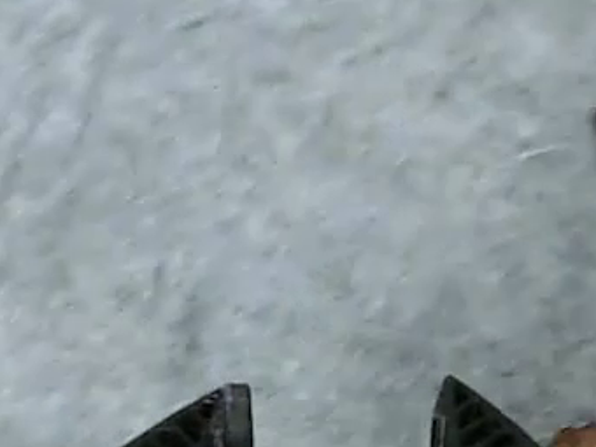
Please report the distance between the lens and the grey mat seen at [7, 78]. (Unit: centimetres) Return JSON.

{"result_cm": 21.9}

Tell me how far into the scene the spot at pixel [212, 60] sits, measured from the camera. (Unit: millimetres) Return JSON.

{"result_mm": 228}

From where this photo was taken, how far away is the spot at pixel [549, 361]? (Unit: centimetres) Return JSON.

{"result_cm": 23.3}

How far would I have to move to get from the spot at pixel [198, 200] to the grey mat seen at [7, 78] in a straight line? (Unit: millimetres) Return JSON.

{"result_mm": 61}

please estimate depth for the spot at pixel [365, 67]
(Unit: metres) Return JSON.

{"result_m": 0.235}

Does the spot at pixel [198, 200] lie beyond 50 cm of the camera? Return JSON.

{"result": false}

